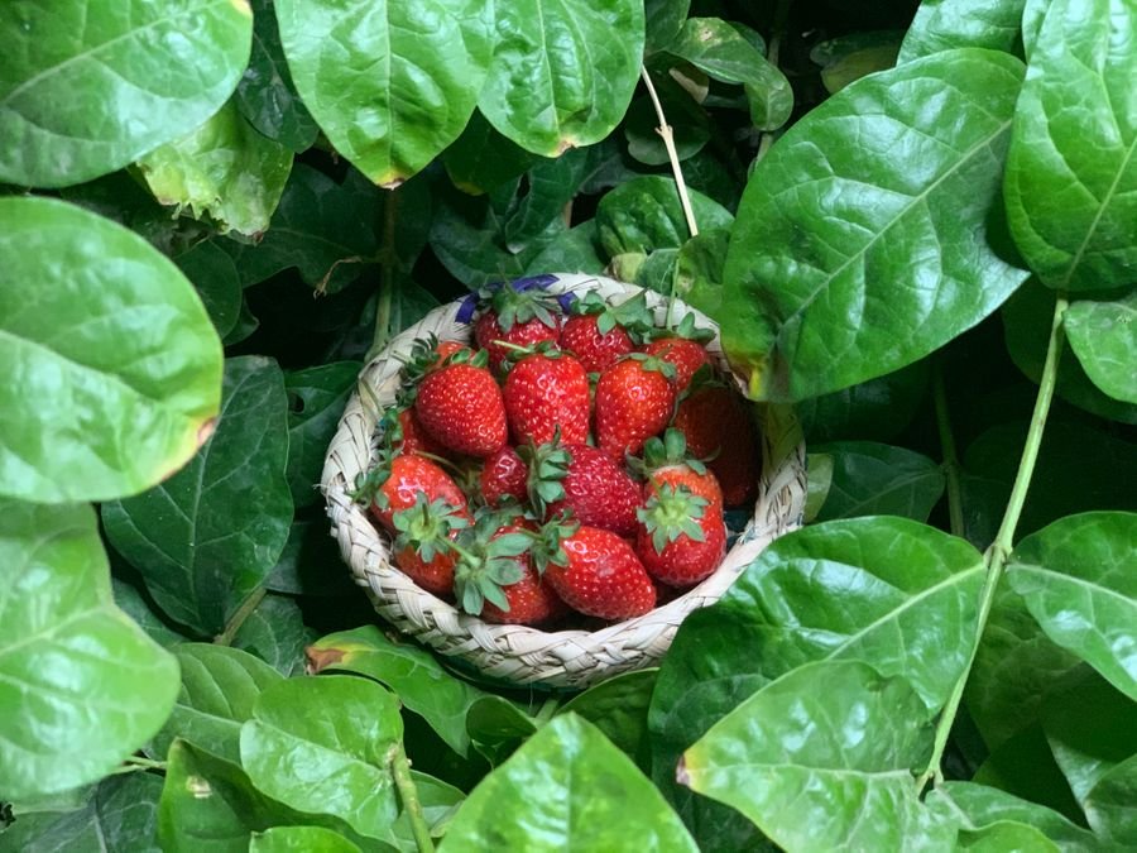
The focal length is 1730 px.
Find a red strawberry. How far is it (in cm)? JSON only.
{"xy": [723, 440], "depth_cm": 62.7}
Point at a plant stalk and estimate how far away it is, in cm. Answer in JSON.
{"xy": [1003, 537], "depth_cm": 48.9}
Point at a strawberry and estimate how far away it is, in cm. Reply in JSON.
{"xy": [595, 571], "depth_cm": 58.1}
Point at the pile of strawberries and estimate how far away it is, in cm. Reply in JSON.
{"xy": [561, 459], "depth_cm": 60.7}
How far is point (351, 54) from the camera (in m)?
0.46
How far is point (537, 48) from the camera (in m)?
0.50
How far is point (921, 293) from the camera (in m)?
0.48
